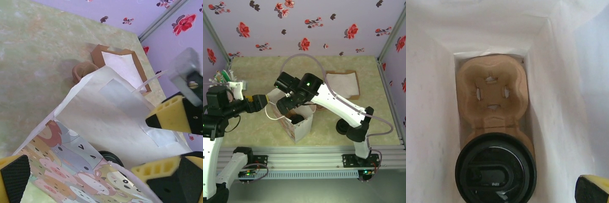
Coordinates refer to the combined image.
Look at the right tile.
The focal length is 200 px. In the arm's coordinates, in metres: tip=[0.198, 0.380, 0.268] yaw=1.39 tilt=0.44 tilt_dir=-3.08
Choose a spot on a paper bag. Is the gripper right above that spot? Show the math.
Paper bag: at (416, 113)
Going straight down, the gripper lands at: (500, 140)
Gap right in the picture ~ -0.067 m
Gap up in the picture ~ 0.033 m
Picture right, in the arm's axes = (cos(yaw), sin(yaw)) = (cos(1.39), sin(1.39)) = (0.180, 0.984)
Picture up, in the arm's axes = (-sin(yaw), cos(yaw)) = (-0.984, 0.180)
Move = gap right * picture right + gap up * picture up = -0.067 * (0.180, 0.984) + 0.033 * (-0.984, 0.180) = (-0.045, -0.060) m
Target = tip + move = (0.198, 0.380) + (-0.045, -0.060) = (0.153, 0.320) m
Length of the move = sqrt((-0.045)**2 + (-0.060)**2) = 0.075 m
Lined up (within 0.02 m)? 0.075 >= 0.02, so no
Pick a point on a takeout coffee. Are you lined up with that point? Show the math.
Takeout coffee: at (495, 175)
Going straight down, the gripper lands at: (500, 140)
Gap right in the picture ~ -0.004 m
Gap up in the picture ~ -0.033 m
Picture right, in the arm's axes = (cos(yaw), sin(yaw)) = (cos(1.39), sin(1.39)) = (0.180, 0.984)
Picture up, in the arm's axes = (-sin(yaw), cos(yaw)) = (-0.984, 0.180)
Move = gap right * picture right + gap up * picture up = -0.004 * (0.180, 0.984) + (-0.033) * (-0.984, 0.180) = (0.032, -0.010) m
Target = tip + move = (0.198, 0.380) + (0.032, -0.010) = (0.230, 0.370) m
Length of the move = sqrt(0.032**2 + (-0.010)**2) = 0.034 m
Lined up (within 0.02 m)? 0.034 >= 0.02, so no
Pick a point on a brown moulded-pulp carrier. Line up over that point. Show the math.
Brown moulded-pulp carrier: at (492, 84)
Going straight down, the gripper lands at: (500, 140)
Gap right in the picture ~ -0.016 m
Gap up in the picture ~ 0.073 m
Picture right, in the arm's axes = (cos(yaw), sin(yaw)) = (cos(1.39), sin(1.39)) = (0.180, 0.984)
Picture up, in the arm's axes = (-sin(yaw), cos(yaw)) = (-0.984, 0.180)
Move = gap right * picture right + gap up * picture up = -0.016 * (0.180, 0.984) + 0.073 * (-0.984, 0.180) = (-0.075, -0.003) m
Target = tip + move = (0.198, 0.380) + (-0.075, -0.003) = (0.123, 0.377) m
Length of the move = sqrt((-0.075)**2 + (-0.003)**2) = 0.075 m
Lined up to begin with (within 0.02 m)? 0.075 >= 0.02, so no
